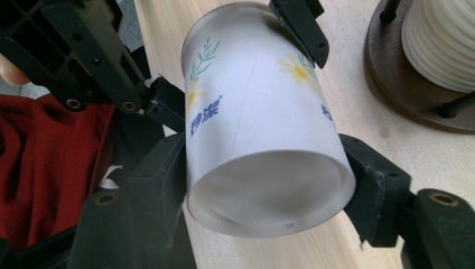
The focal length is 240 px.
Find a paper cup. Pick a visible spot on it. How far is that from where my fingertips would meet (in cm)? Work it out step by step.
Where the fingertips would meet: pixel (256, 148), depth ≈ 11.2 cm
Paper cup: pixel (271, 178), depth ≈ 6.6 cm
Ahead = object depth - fingertip depth = 6.6 - 11.2 = -4.6 cm
Right of the fingertips ≈ 0.1 cm
Down from the fingertips ≈ 0.6 cm
Straight-line distance = sqrt(ahead^2 + right^2 + down^2) = sqrt((-4.6)^2 + 0.1^2 + 0.6^2) = 4.6 cm
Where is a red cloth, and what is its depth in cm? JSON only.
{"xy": [55, 141], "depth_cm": 25.0}
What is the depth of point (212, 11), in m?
0.10
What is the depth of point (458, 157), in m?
0.13
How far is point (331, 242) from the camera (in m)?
0.15
